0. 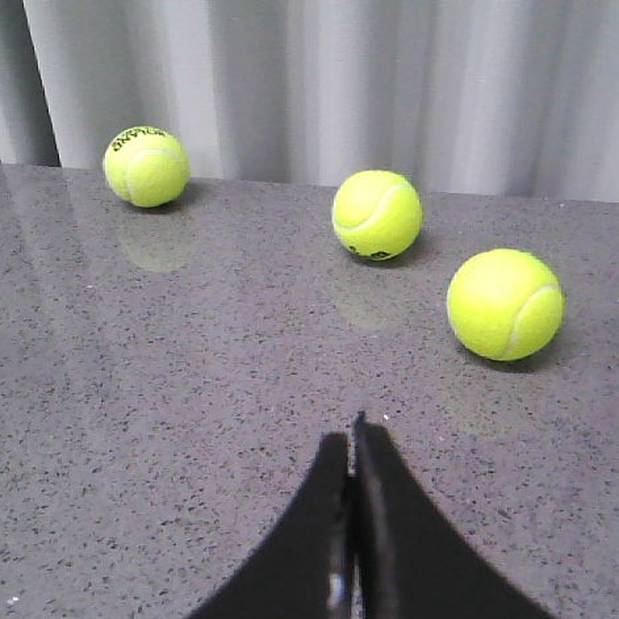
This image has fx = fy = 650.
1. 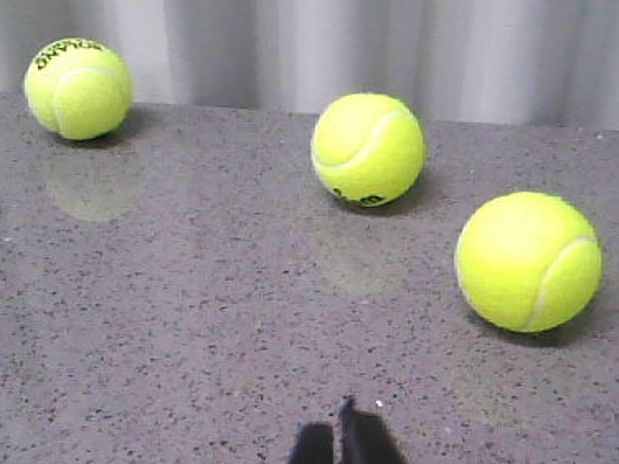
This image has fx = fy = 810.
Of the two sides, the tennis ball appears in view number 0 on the right.
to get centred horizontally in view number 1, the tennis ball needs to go left.
